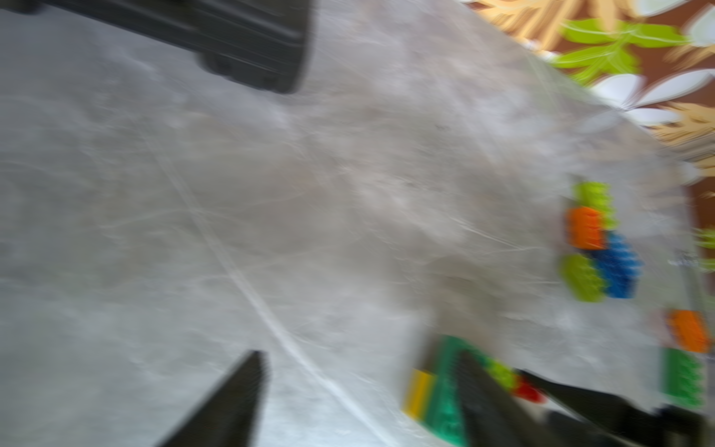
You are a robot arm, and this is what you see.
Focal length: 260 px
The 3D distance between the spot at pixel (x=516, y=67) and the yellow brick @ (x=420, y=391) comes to 41.8 cm.
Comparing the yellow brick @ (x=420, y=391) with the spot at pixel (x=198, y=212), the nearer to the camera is the spot at pixel (x=198, y=212).
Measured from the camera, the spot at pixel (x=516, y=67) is 37.2 cm away.
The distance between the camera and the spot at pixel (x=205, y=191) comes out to 18.2 cm.
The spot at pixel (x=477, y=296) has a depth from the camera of 26.2 cm.
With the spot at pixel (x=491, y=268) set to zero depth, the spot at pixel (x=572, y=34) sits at 13.1 cm.
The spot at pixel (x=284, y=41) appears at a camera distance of 16.5 cm.
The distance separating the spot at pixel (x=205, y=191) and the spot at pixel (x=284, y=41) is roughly 10.9 cm.
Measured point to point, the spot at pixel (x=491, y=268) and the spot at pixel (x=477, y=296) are 3.6 cm apart.
